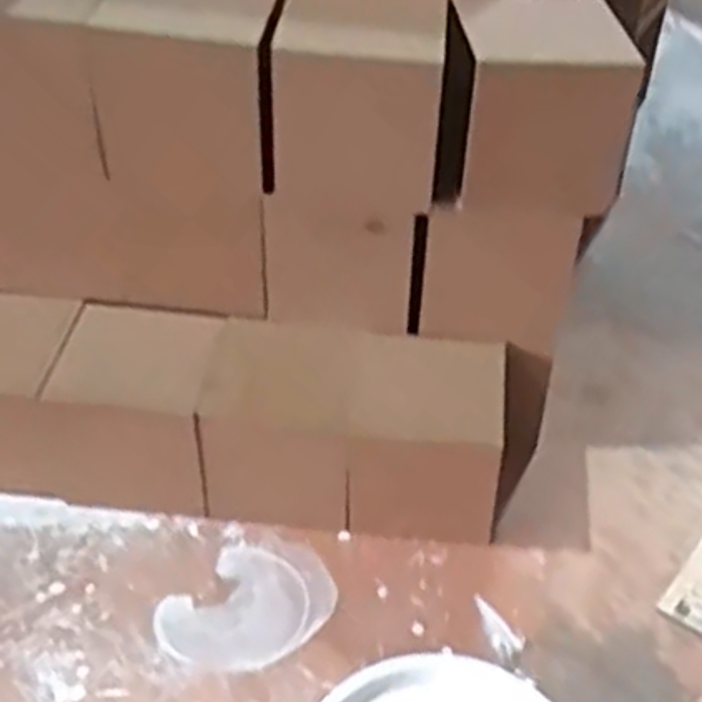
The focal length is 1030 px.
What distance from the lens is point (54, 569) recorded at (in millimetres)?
761

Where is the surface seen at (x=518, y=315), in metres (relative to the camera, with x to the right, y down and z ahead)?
(0.126, -0.027, 0.775)

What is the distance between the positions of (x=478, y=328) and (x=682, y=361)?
0.820ft

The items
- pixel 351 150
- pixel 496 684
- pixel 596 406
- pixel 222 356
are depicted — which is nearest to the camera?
pixel 496 684

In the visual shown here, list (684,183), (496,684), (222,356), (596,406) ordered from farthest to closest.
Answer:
(684,183) > (596,406) > (222,356) > (496,684)

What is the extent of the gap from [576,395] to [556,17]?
1.038 ft

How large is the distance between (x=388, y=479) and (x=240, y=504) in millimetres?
120

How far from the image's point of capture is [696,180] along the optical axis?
1175 millimetres

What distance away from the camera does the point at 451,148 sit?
27.52 inches

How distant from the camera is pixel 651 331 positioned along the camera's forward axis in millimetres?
946

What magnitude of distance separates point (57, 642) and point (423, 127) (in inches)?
16.79

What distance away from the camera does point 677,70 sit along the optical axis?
134.1 centimetres

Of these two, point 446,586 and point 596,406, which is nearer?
point 446,586

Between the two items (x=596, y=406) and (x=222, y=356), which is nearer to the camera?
(x=222, y=356)

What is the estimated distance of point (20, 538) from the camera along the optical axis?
2.570 ft

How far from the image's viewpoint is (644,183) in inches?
46.15

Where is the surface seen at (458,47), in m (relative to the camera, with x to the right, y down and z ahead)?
(0.069, -0.191, 0.668)

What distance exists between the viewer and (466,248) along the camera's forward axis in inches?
29.39

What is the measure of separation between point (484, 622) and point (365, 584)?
9.2 centimetres

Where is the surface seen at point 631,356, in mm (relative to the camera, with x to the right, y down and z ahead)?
(254, 5, 921)

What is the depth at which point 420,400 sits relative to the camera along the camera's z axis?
0.796 m

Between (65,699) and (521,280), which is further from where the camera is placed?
(521,280)

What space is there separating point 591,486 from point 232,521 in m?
0.288
